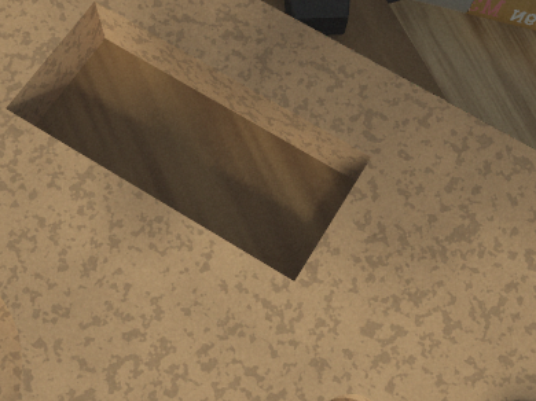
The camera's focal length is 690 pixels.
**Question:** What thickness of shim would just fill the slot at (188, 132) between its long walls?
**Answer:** 34 millimetres.

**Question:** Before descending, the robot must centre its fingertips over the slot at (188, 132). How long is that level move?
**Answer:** 73 millimetres.

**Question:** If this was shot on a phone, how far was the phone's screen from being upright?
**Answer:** 68°.

